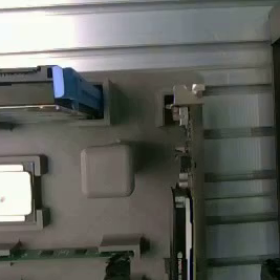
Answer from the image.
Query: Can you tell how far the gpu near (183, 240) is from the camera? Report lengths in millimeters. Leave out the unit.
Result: 298
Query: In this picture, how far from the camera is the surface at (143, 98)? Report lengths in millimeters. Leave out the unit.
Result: 374
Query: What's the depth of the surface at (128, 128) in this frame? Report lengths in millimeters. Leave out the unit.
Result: 375
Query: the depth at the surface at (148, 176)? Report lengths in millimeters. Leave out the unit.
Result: 375
